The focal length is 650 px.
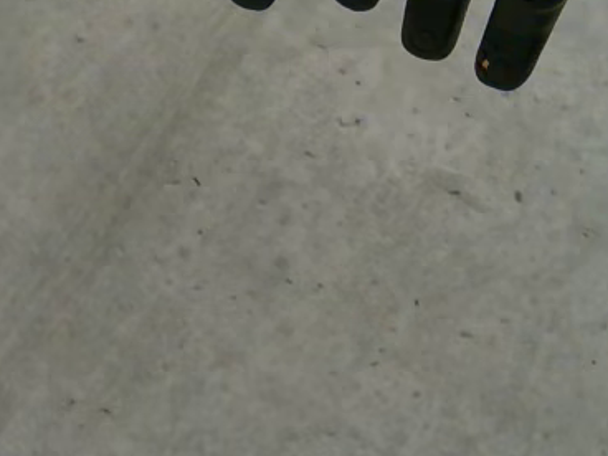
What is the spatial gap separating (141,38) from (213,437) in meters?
0.446

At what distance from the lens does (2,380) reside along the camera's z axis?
0.676 metres

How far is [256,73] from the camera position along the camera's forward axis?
720 mm

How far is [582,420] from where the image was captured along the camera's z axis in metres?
0.667

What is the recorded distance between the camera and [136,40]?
727 mm

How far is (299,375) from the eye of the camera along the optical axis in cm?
67.5

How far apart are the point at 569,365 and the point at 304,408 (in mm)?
266

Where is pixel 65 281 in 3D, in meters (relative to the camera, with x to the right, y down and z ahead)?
(-0.262, 0.059, 0.690)

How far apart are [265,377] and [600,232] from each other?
0.372 metres

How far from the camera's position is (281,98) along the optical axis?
2.349 ft

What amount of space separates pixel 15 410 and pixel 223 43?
0.464 m

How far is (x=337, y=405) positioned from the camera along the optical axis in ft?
2.202

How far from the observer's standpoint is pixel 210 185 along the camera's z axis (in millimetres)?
703

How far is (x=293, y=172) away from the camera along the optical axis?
704 mm

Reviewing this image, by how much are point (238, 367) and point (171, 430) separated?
0.097m

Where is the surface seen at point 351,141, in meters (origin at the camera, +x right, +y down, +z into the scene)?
(0.049, -0.093, 0.709)

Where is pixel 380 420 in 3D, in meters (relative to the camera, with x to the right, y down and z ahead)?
(0.076, 0.195, 0.669)

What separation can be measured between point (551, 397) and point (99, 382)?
1.511 feet
